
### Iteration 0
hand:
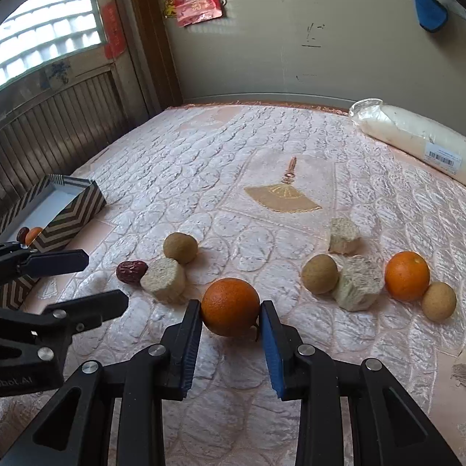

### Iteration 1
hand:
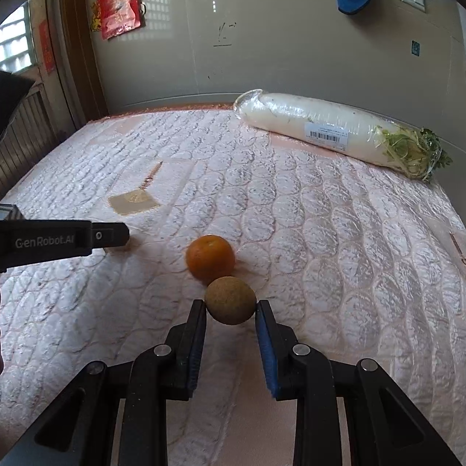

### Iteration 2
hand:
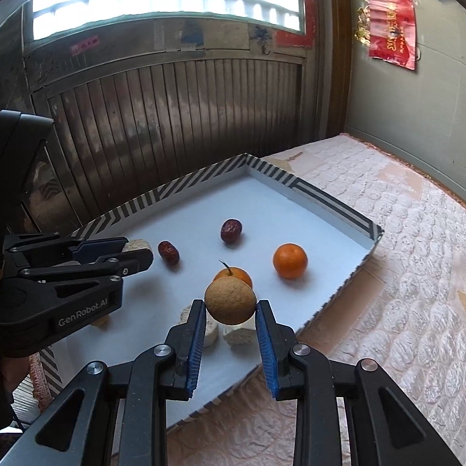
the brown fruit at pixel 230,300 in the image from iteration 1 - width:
0.03 m
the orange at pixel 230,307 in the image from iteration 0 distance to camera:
0.11 m
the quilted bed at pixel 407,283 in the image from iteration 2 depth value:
0.19 m
